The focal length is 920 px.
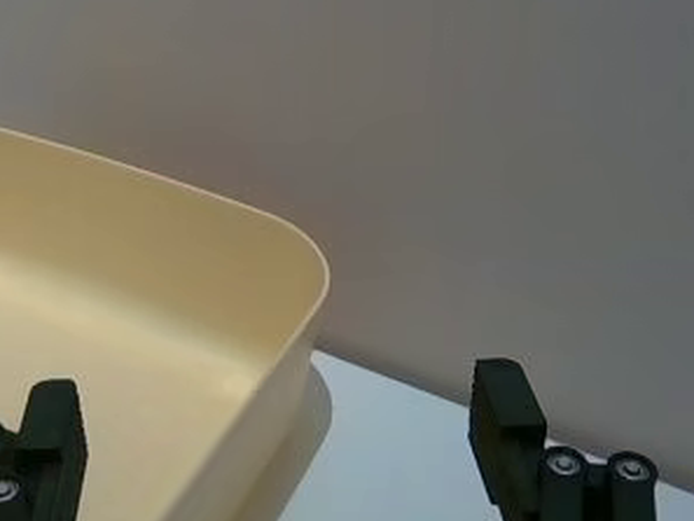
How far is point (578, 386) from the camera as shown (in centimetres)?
43.6

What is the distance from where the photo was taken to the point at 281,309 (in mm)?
418

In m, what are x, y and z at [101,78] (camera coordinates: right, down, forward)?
(-0.123, -0.091, 0.447)

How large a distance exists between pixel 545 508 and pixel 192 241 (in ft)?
0.971

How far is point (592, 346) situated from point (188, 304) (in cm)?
18.7

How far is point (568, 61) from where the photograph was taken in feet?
1.209

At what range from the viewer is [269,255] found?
413 mm

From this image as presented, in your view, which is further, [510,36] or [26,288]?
[26,288]

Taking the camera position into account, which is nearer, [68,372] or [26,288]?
[68,372]

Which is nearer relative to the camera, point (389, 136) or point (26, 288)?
point (389, 136)

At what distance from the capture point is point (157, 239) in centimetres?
43.2

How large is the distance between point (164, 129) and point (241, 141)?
0.139ft

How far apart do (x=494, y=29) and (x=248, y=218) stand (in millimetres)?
133

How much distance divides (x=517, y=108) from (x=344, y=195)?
0.091m

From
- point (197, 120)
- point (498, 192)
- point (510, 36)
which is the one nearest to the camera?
point (510, 36)

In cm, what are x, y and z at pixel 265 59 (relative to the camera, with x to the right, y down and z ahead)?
(-3.7, -9.1, 41.1)

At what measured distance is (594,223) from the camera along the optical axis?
397 millimetres

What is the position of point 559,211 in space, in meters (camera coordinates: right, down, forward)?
(0.090, -0.021, 0.399)

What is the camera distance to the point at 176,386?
426 millimetres

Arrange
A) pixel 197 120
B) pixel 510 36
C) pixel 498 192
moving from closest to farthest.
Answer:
pixel 510 36 → pixel 498 192 → pixel 197 120

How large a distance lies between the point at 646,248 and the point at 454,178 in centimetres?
8.4

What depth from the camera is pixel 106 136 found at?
464mm

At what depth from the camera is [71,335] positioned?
44.1 centimetres
